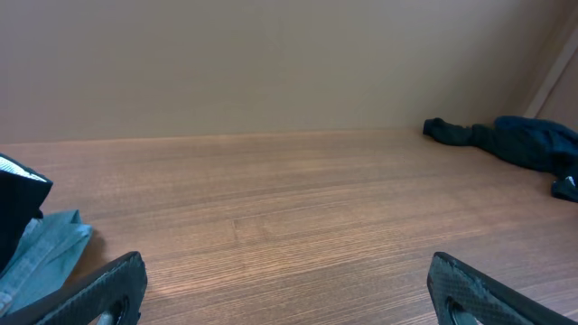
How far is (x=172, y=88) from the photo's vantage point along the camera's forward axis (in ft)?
1.77

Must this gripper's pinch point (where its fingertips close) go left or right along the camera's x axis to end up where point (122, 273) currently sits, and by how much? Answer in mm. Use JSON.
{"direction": "left", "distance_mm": 46}

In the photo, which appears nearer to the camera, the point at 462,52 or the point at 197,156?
the point at 197,156

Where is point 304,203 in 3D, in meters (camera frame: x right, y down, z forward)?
(0.022, 0.059, 0.430)

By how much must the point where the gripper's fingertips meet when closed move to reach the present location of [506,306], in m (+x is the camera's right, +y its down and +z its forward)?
(0.048, -0.003, -0.033)

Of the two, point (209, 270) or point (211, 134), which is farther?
point (211, 134)

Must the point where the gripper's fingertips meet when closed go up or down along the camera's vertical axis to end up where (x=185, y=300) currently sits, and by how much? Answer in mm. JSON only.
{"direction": "down", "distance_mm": 96}

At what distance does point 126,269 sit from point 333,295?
0.834 feet

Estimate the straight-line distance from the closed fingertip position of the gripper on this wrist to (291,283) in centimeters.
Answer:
22.8

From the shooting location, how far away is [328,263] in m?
0.33

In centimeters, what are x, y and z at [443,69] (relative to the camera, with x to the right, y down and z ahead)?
(38.1, -23.3, 71.8)

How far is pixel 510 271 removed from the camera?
35.2cm

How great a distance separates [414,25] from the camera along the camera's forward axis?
0.63 metres

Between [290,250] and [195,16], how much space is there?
414mm

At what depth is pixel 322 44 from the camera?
0.59 metres

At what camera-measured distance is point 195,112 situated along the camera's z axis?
57.5 cm

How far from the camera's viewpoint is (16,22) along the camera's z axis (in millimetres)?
426

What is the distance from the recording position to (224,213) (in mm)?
393

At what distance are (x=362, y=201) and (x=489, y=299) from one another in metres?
0.39

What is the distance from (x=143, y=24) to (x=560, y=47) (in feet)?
3.44

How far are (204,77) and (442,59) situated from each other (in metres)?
0.56

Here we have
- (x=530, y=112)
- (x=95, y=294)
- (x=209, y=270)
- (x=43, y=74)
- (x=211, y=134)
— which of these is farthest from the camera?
(x=530, y=112)

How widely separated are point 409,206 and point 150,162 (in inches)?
16.66

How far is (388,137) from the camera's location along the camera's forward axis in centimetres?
69.4

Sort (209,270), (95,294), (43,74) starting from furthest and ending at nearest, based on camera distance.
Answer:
(43,74) → (209,270) → (95,294)

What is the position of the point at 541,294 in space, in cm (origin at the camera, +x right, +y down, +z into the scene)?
(28.3, 14.7, 32.6)

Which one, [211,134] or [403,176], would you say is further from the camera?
[211,134]
